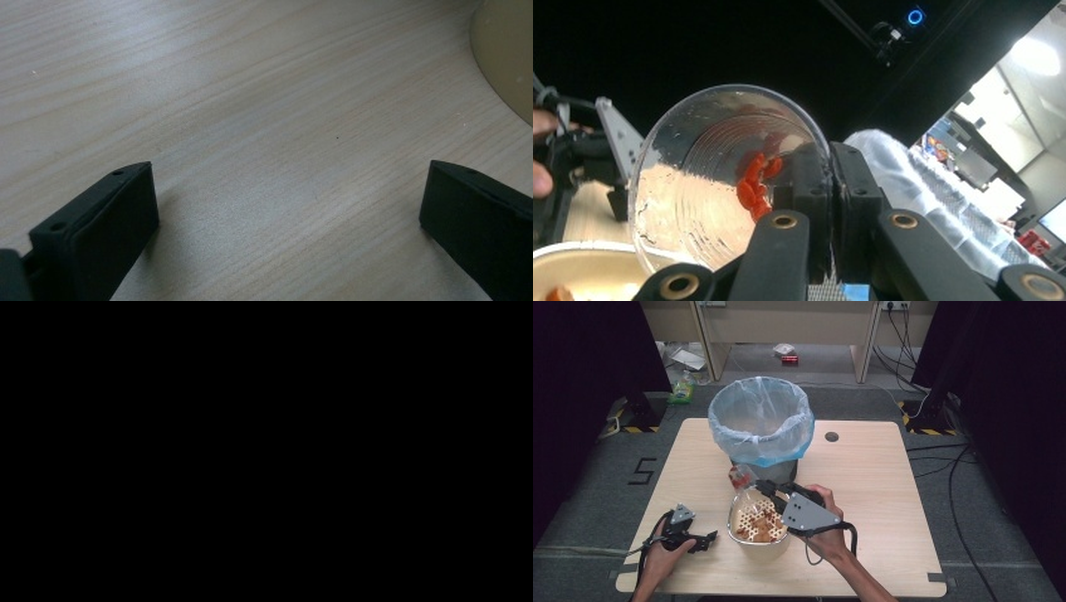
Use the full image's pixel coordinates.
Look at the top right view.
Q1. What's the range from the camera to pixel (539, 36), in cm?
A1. 83.9 cm

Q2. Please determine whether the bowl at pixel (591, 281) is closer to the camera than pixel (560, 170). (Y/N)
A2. Y

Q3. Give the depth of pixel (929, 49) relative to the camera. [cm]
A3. 123.9 cm

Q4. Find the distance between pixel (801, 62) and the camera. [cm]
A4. 121.4 cm

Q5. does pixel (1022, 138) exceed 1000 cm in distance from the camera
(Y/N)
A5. N

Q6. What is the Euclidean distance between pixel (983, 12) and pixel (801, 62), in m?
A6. 0.677 m

